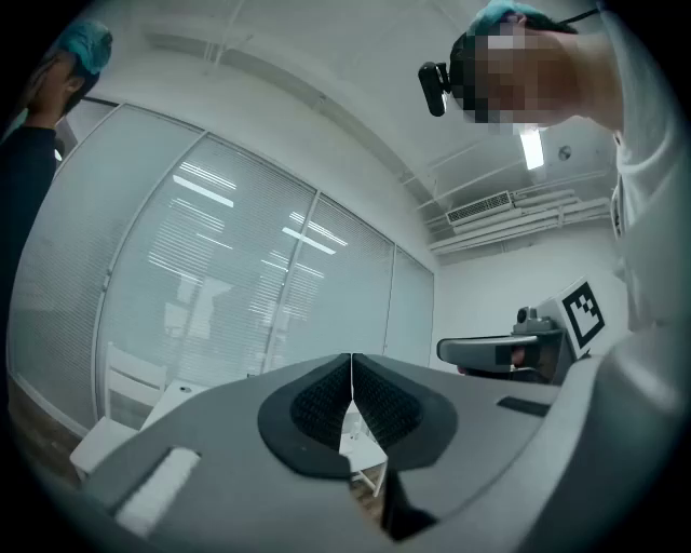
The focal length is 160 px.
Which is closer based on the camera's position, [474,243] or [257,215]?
[257,215]

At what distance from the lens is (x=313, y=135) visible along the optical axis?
141.3cm

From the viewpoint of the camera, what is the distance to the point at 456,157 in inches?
62.75

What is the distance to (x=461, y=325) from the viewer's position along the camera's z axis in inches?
82.54

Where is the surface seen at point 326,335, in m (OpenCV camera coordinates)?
(-0.156, 0.460, 1.207)

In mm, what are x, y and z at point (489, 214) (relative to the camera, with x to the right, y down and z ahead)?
(1896, -817, 1681)

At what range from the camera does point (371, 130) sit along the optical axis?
1.588 m

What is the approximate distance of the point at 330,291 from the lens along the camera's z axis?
129.8 cm

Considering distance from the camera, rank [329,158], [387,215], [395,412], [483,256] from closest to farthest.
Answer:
1. [395,412]
2. [329,158]
3. [387,215]
4. [483,256]

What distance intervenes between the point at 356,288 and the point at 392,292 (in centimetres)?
51.5

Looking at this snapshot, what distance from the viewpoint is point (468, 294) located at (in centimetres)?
221.0

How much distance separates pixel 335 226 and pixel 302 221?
31.5 cm

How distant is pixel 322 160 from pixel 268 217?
89.5 centimetres

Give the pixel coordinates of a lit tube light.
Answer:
(530,148)

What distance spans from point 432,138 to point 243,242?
7.557 ft

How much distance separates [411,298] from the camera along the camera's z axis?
200.2cm

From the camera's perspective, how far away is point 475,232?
1911 millimetres

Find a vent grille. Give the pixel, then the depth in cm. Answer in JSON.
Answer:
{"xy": [479, 207], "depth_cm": 172.2}

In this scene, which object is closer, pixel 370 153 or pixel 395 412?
pixel 395 412
